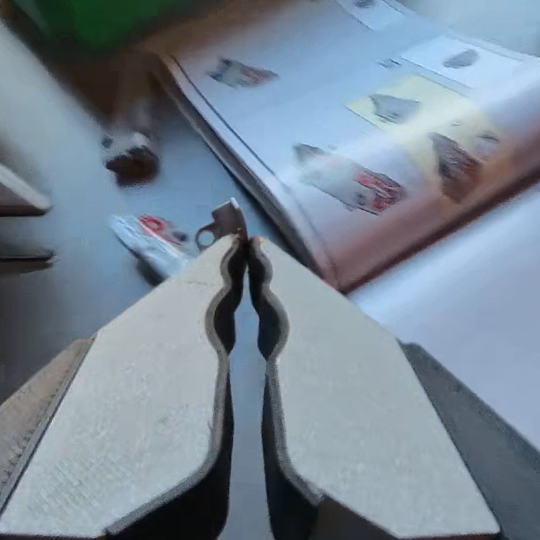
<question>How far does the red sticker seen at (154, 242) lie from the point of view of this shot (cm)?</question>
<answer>Maybe 22 centimeters.</answer>
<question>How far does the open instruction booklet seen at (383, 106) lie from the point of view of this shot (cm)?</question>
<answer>Maybe 23 centimeters.</answer>
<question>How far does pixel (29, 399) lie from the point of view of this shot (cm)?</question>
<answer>Maybe 8 centimeters.</answer>
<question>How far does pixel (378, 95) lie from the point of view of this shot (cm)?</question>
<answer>Maybe 24 centimeters.</answer>
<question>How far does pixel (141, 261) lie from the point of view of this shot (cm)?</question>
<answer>Maybe 23 centimeters.</answer>
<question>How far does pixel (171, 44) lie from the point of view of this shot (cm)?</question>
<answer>Maybe 30 centimeters.</answer>
